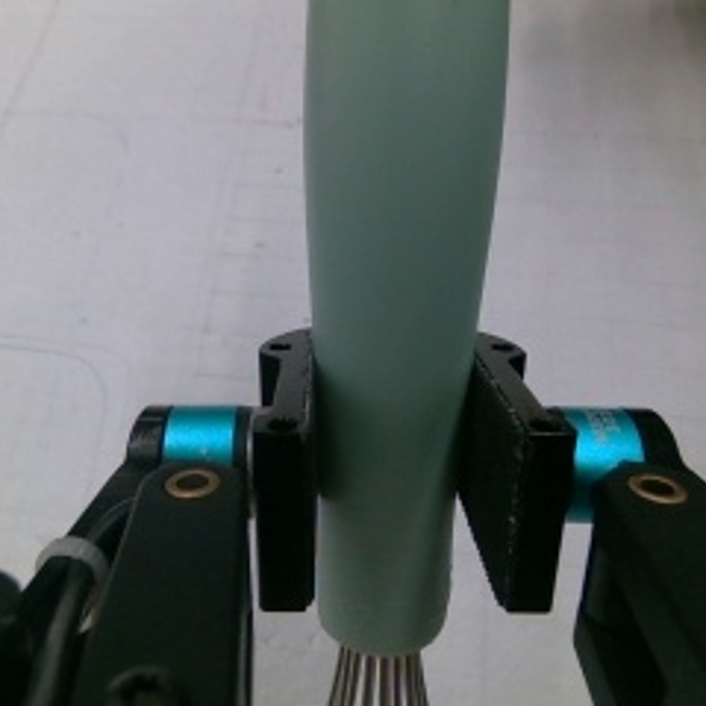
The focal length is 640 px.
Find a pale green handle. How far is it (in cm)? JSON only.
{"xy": [404, 54], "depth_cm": 7.4}
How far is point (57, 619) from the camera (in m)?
0.060
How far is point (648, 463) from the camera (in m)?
0.079
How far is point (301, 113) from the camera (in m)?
0.323
